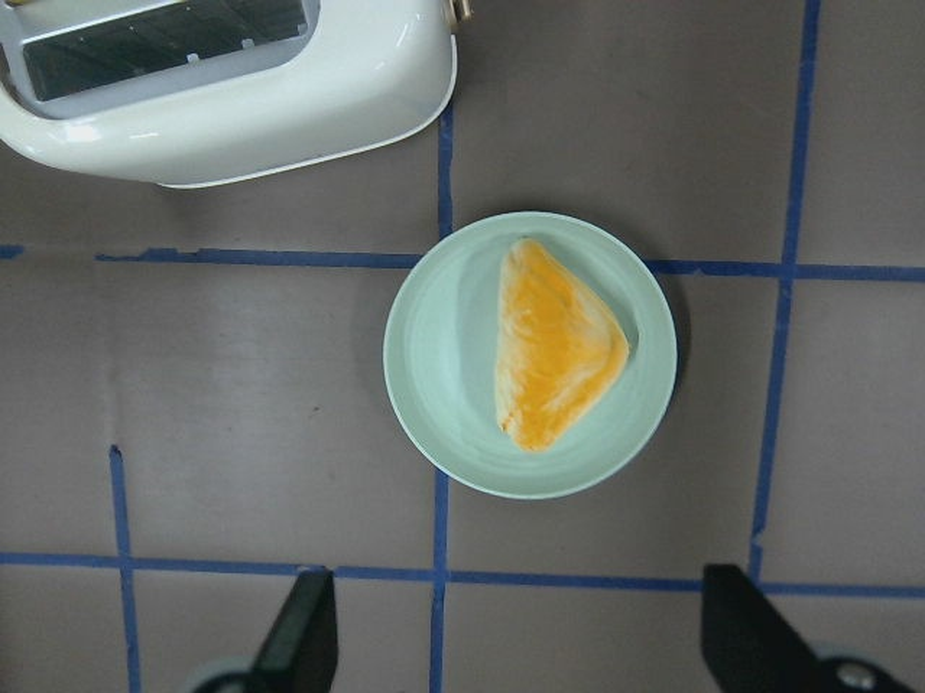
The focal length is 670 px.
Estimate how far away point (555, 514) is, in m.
0.503
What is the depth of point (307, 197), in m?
0.465
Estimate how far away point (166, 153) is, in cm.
32.1
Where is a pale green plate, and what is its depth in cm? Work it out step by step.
Position in the image: (441, 331)
Opposite edges: (383, 355), (675, 355)
Size in the image = 675 - 383 = 292 px
True size ≈ 20.0 cm
Depth = focal length × true size / size in the image = 670 × 20.0 / 292 = 45.9 cm
